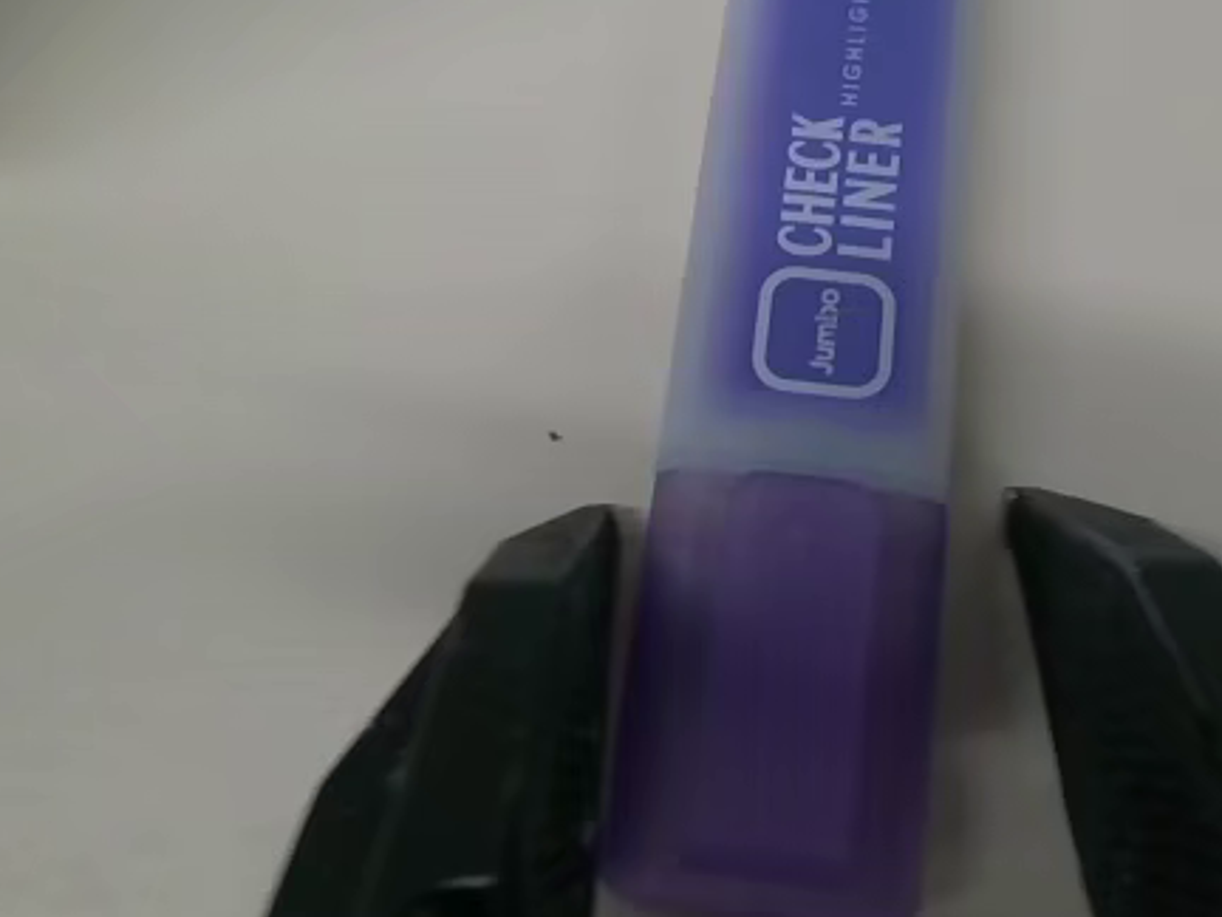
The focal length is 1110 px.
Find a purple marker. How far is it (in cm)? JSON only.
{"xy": [770, 779], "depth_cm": 8.6}
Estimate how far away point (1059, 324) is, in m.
0.117
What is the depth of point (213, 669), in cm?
10.9
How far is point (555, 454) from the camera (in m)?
0.112
